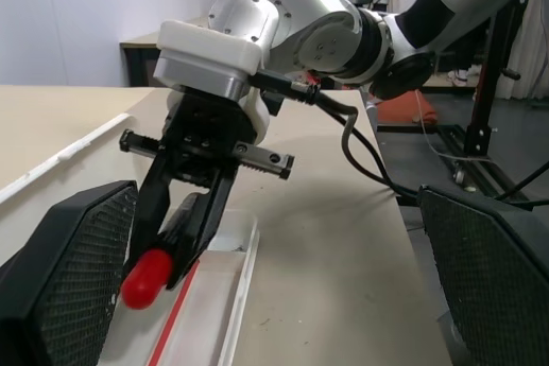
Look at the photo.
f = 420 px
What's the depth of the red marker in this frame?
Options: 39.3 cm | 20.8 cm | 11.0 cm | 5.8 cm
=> 20.8 cm
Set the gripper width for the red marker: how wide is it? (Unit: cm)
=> 1.7 cm.
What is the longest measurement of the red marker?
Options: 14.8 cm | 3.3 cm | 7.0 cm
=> 3.3 cm
